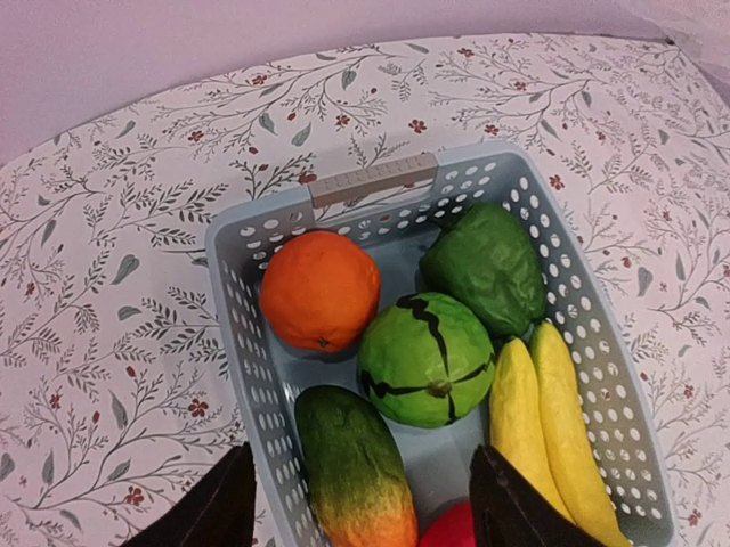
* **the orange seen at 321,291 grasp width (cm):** 6.8
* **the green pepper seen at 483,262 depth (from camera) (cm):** 22.5
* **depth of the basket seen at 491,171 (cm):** 25.1
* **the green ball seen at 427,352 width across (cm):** 7.4
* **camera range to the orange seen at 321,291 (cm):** 21.2
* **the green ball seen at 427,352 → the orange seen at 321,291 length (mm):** 66
